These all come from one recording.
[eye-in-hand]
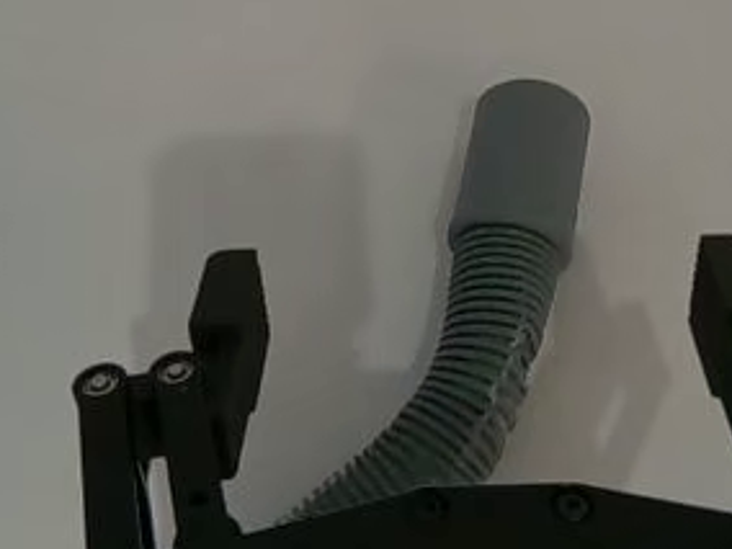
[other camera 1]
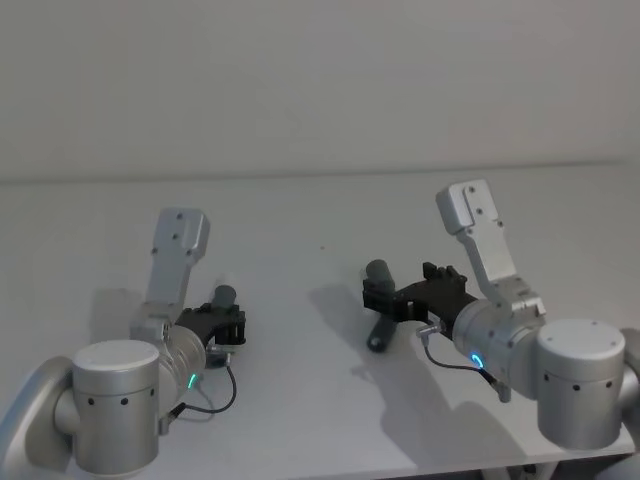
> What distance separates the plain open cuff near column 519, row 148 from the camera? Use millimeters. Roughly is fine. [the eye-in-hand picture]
233 mm or so.
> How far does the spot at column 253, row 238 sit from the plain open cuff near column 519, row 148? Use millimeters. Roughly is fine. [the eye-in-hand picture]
About 71 mm.
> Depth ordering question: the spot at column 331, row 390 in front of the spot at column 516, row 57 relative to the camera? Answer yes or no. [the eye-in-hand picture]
Yes
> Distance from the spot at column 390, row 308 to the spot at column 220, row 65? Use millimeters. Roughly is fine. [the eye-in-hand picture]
The distance is about 87 mm.
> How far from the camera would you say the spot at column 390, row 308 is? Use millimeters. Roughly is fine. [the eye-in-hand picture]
Somewhere near 248 mm.
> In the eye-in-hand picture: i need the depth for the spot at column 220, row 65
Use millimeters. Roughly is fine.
It's 280 mm away.
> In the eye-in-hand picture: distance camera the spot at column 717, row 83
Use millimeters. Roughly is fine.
Roughly 270 mm.
